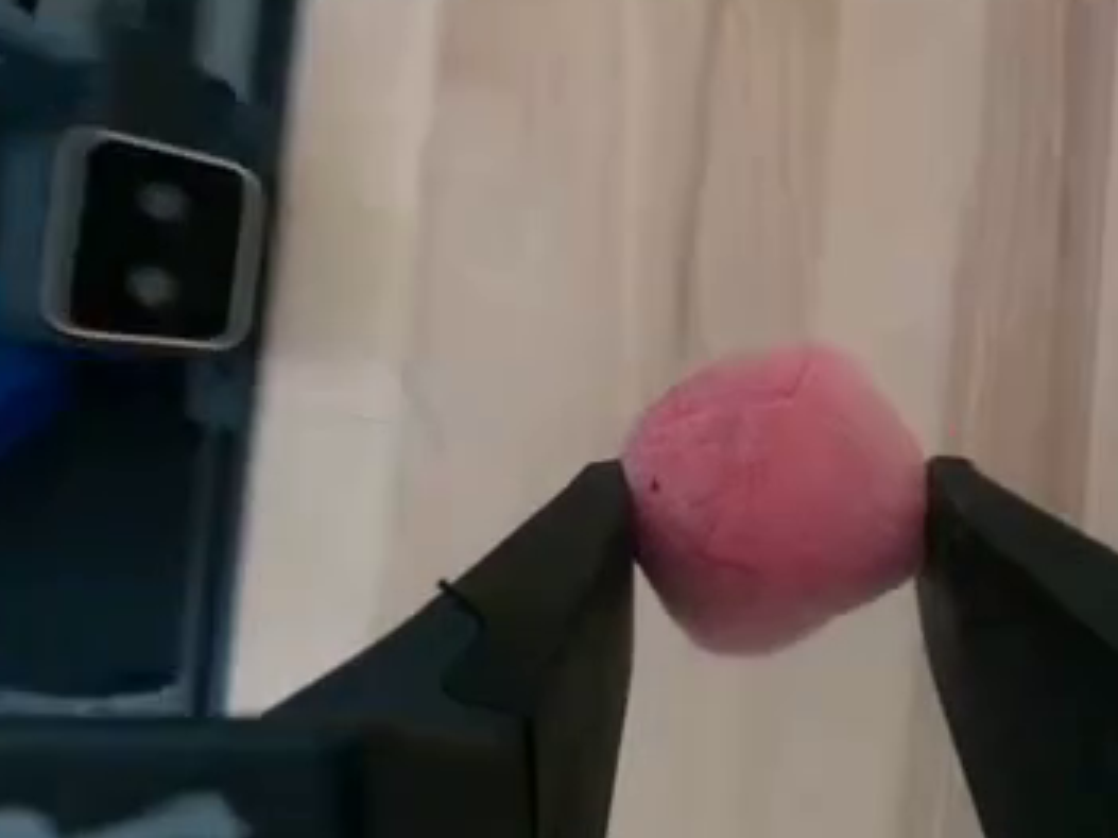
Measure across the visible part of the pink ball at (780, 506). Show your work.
Real span ≈ 2.6 cm
Opposite edges: (706, 372), (838, 612)
Span in pixels = √((838 - 706)² + (612 - 372)²) = 274 px
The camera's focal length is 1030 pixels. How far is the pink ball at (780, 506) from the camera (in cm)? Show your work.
Distance from the camera = focal length · real span / span in pixels = 1030 · 2.6 / 274 = 9.8 cm
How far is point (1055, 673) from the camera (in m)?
0.072
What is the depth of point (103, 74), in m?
0.222
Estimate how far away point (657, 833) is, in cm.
18.8
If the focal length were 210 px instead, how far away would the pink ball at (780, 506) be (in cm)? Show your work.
Distance from the camera = focal length · real span / span in pixels = 210 · 2.6 / 274 = 2.0 cm
